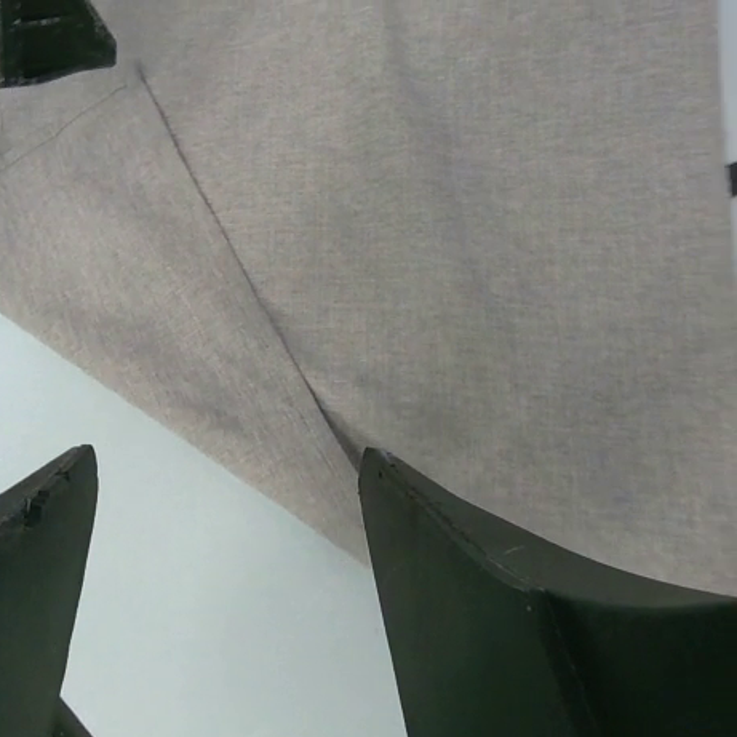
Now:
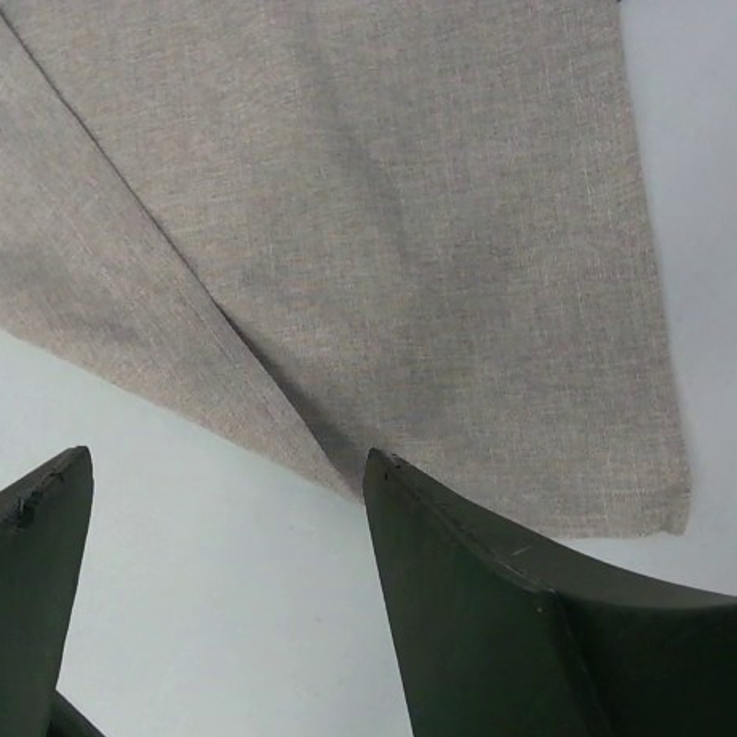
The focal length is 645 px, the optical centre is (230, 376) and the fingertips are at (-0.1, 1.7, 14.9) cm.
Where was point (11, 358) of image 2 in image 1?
[113, 425]
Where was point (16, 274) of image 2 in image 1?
[128, 343]
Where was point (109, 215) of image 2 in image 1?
[229, 306]
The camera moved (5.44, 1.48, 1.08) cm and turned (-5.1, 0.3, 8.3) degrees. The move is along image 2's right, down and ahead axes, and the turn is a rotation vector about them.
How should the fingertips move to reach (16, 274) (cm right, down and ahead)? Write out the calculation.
Match in image 1: (128, 343)
Lens distortion: small
Without the rotation = (128, 343) rotated by (5.1, -0.3, -8.3) degrees = (116, 301)
Shift in x = 116 - 16 = 100 px
Pixels from centre = 116 - 230 = -114 px
Depth = (focal length · move right - pixels from centre · move ahead) / shift = (645 · 5.44 - (-114) · 1.08) / 100 = (3508.8 - (-123.12)) / 100 = 3631.92 / 100 = 36.3 cm
Right of the camera = (x - centre x) · depth / focal length = (16 - 230) · 36.3 / 645 = -12.0 cm
Down from the camera = (y - centre y) · depth / focal length = (274 - 376) · 36.3 / 645 = -5.7 cm
Offset = (right, down, depth) - fingertips = (-12.0, -5.7, 36.3) - (-0.1, 1.7, 14.9) = (-11.9, -7.4, 21.4) cm
Between the fingers? no
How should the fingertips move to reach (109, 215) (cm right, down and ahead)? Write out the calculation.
Match in image 1: (229, 306)
Lens distortion: small
Without the rotation = (229, 306) rotated by (5.1, -0.3, -8.3) degrees = (211, 249)
Shift in x = 211 - 109 = 102 px
Pixels from centre = 211 - 230 = -19 px
Depth = (focal length · move right - pixels from centre · move ahead) / shift = (645 · 5.44 - (-19) · 1.08) / 102 = (3508.8 - (-20.52)) / 102 = 3529.32 / 102 = 34.6 cm
Right of the camera = (x - centre x) · depth / focal length = (109 - 230) · 34.6 / 645 = -6.5 cm
Down from the camera = (y - centre y) · depth / focal length = (215 - 376) · 34.6 / 645 = -8.6 cm
Offset = (right, down, depth) - fingertips = (-6.5, -8.6, 34.6) - (-0.1, 1.7, 14.9) = (-6.4, -10.3, 19.7) cm
Between the fingers? no
